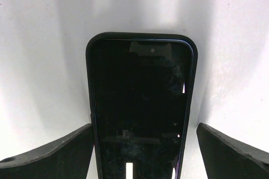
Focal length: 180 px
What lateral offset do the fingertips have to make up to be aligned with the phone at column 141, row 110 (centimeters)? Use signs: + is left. 0.3
